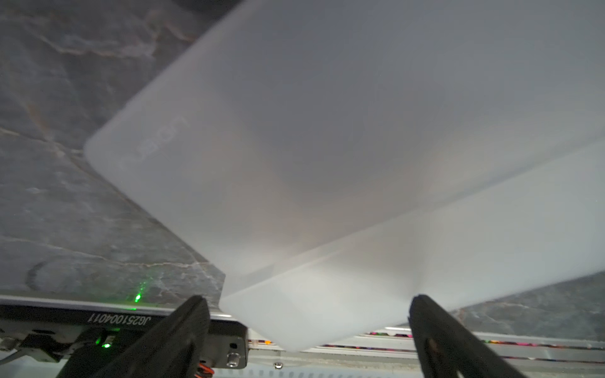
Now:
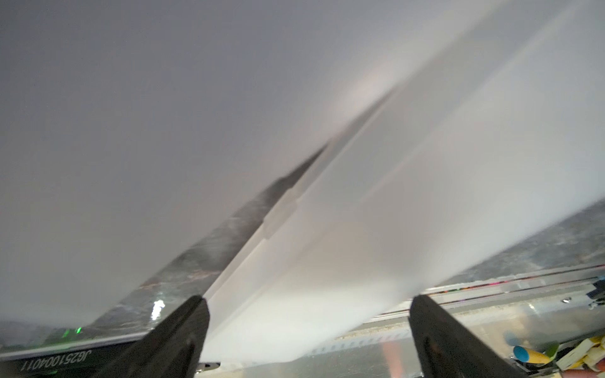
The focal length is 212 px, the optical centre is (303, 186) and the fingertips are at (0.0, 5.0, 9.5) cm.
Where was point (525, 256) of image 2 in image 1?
[562, 318]
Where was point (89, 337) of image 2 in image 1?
[155, 304]
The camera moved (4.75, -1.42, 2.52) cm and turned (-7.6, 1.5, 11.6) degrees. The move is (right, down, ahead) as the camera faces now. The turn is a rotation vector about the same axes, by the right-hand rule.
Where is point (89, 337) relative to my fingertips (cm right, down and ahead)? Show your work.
Same point in image 1: (155, 304)
Lens distortion: small
With the camera's turn undone = (155, 304) rotated by (7.6, -1.5, -11.6) degrees = (180, 297)
Shift in x = 180 - 89 = 91 px
Pixels from centre = 180 - 303 = -123 px
Depth = (focal length * move right - pixels from centre * move ahead) / shift = (212 * 4.75 - (-123) * 2.52) / 91 = (1007 - (-309.96)) / 91 = 1316.96 / 91 = 14.5 cm
Right of the camera ≈ -14.7 cm
Down from the camera ≈ 9.7 cm
From the fingertips = (right, down, depth) - fingertips = (-14.7, 9.7, 14.5) - (0.0, 5.0, 9.5) = (-14.7, 4.7, 5.0) cm
Between the fingers? no
